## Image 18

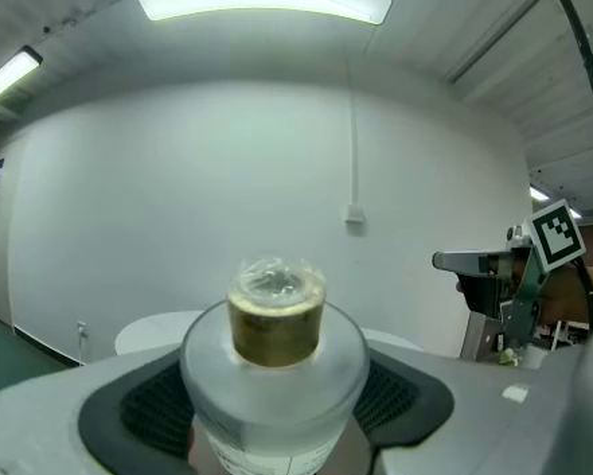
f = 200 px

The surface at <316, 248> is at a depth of one hundred twelve centimetres.
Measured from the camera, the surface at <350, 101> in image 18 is one hundred twenty centimetres away.
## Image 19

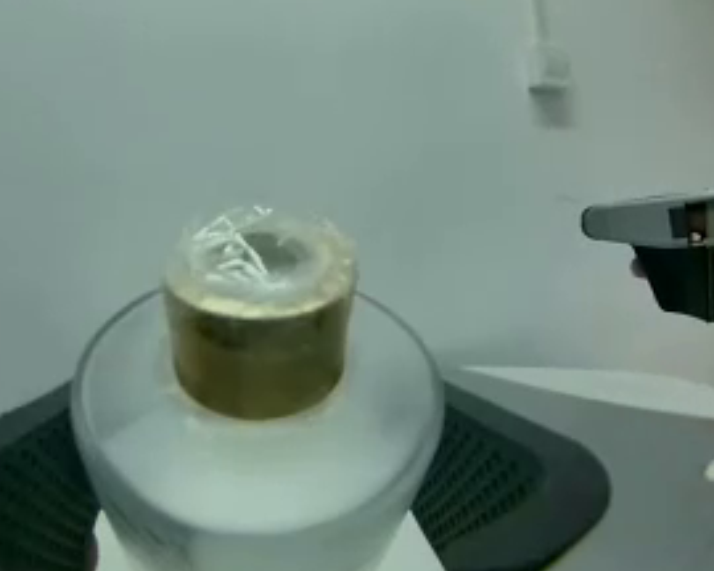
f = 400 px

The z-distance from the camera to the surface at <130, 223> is sixty-two centimetres.
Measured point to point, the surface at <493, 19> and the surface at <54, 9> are eighty-eight centimetres apart.
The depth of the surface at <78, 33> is fifty centimetres.
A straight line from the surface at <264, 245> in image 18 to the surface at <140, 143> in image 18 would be one hundred seven centimetres long.
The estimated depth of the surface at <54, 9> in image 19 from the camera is forty-seven centimetres.
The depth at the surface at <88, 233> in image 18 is ninety-seven centimetres.
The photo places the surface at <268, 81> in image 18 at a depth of one hundred fifteen centimetres.
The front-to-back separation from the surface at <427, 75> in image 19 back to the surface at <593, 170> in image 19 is sixteen centimetres.
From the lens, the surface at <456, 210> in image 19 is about seventy-eight centimetres away.
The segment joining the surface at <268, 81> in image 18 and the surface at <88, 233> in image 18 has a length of one hundred sixty centimetres.
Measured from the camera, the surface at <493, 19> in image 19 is seventy-one centimetres away.
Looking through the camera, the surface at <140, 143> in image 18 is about one hundred four centimetres away.
